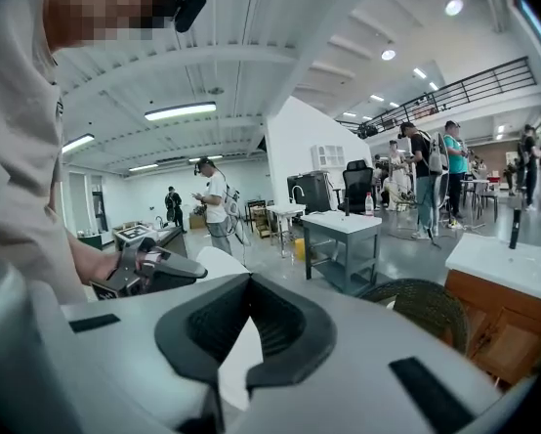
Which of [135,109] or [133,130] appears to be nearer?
[135,109]

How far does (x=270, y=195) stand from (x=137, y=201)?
5066mm

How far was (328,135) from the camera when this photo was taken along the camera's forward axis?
3.937m

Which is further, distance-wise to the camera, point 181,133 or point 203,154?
point 203,154

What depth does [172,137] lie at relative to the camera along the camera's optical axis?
3027 mm

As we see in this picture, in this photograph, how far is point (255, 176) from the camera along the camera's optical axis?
525.0 centimetres

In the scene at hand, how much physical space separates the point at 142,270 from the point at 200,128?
389.7 centimetres

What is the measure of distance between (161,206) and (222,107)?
4.154 m

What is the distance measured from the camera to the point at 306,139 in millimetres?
3600

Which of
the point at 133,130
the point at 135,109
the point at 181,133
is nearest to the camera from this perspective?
the point at 135,109

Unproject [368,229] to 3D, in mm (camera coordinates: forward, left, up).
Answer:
(1045, -756, -104)

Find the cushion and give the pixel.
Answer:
(213, 260)

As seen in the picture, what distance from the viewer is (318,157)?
3.826 metres

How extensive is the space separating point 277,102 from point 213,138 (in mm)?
2450

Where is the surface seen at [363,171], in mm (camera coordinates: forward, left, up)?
(2230, -1588, 734)

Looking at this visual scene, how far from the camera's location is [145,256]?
0.207 meters

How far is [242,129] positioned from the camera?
3.541 metres

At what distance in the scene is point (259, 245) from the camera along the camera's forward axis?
304.1cm
